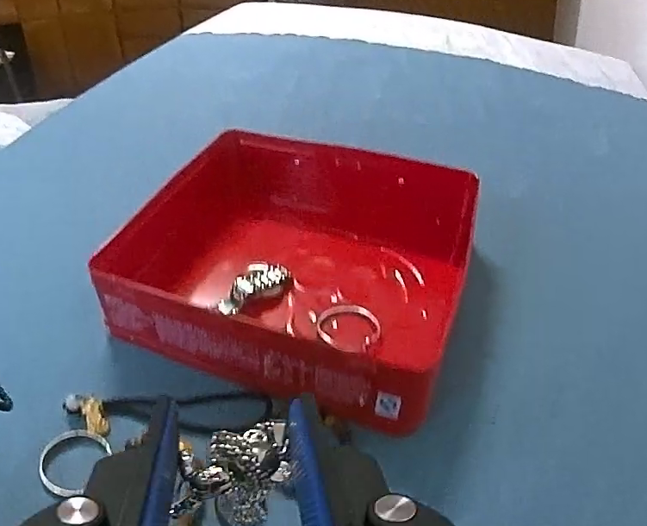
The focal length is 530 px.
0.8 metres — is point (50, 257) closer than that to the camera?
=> yes
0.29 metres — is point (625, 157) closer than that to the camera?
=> no
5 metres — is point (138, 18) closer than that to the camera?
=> yes
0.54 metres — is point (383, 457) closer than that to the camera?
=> yes
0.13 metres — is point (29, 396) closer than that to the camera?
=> no
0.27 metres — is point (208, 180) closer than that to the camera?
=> no
